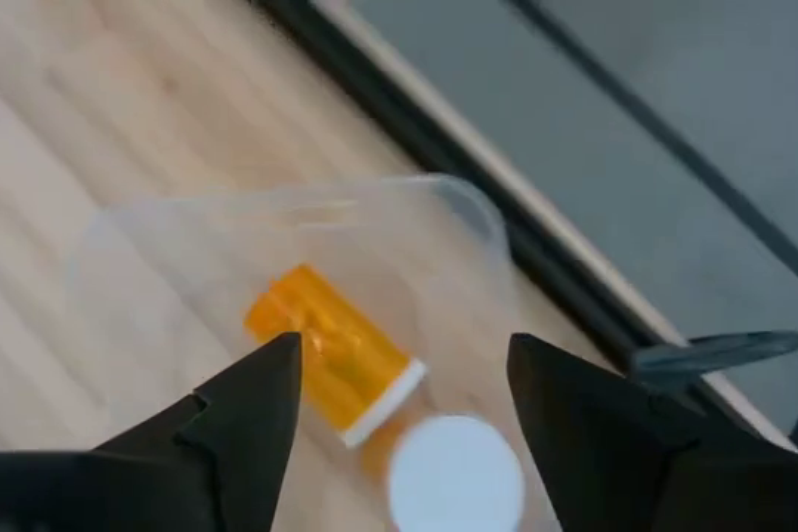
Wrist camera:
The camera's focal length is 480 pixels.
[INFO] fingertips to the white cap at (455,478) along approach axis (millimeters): 27
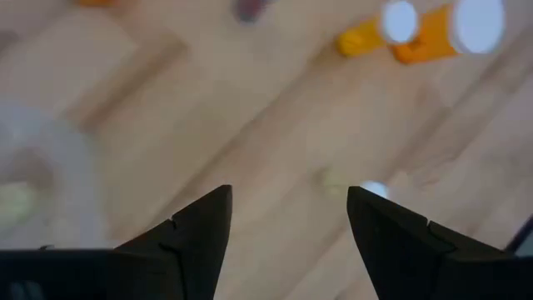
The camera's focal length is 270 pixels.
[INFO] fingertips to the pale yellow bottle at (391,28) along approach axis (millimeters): 102
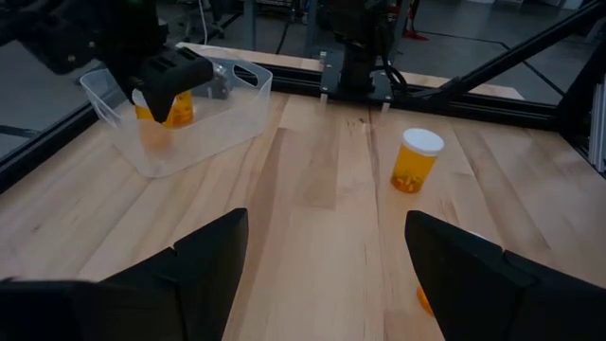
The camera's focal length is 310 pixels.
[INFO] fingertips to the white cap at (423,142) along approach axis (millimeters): 235
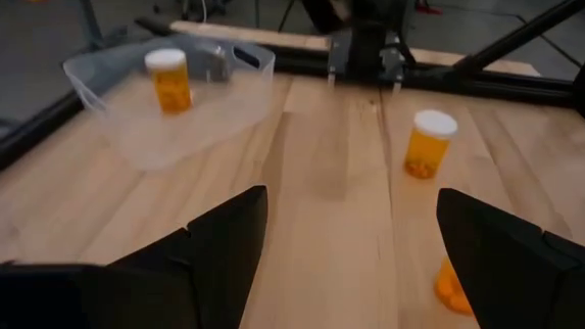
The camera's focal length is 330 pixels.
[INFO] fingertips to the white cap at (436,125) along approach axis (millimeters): 240
